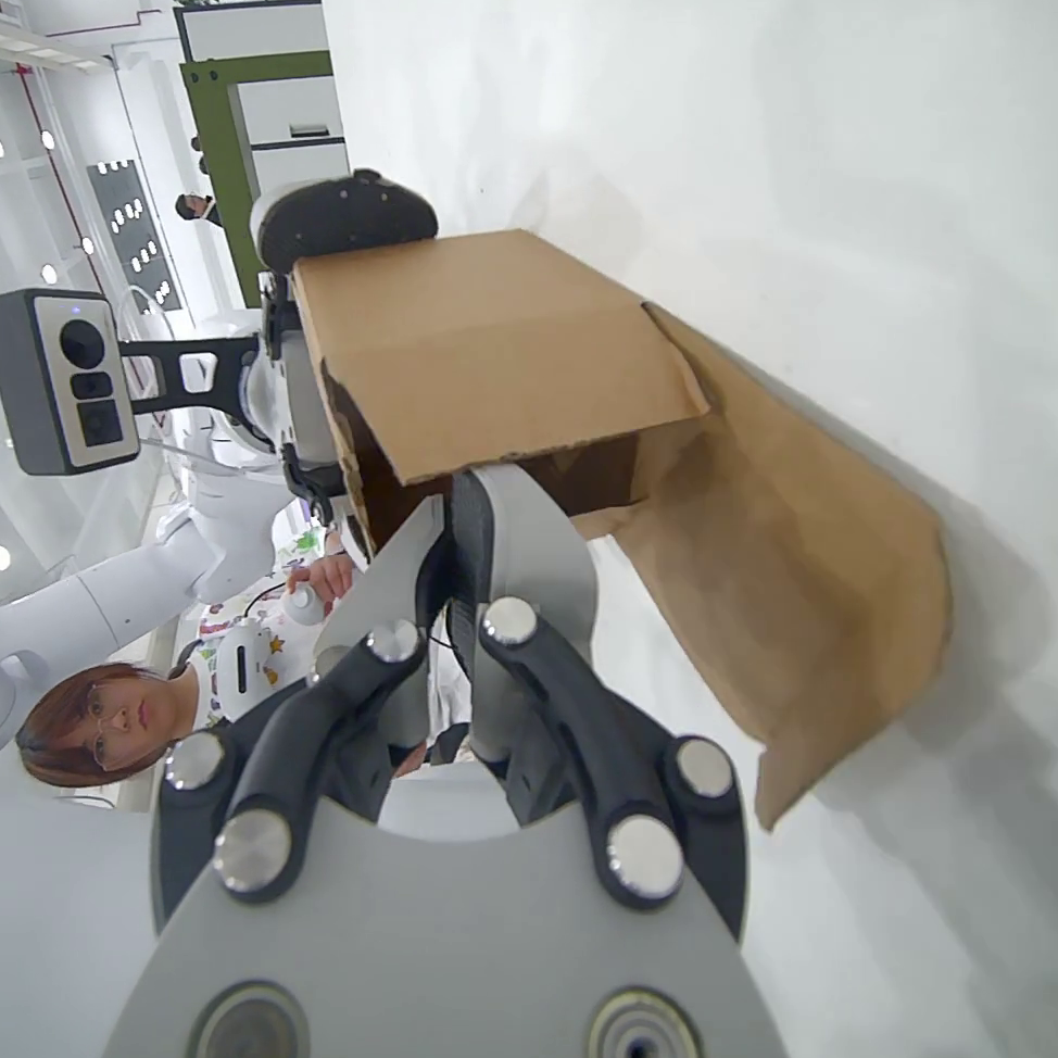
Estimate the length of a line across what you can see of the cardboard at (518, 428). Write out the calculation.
Physical size: about 17.5 cm
Endpoints: (296, 272), (909, 703)
Apparent size = sqrt((909 - 296)^2 + (703 - 272)^2) = 749 px
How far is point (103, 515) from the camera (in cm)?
545.4
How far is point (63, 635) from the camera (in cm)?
47.1
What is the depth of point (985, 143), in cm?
5.3
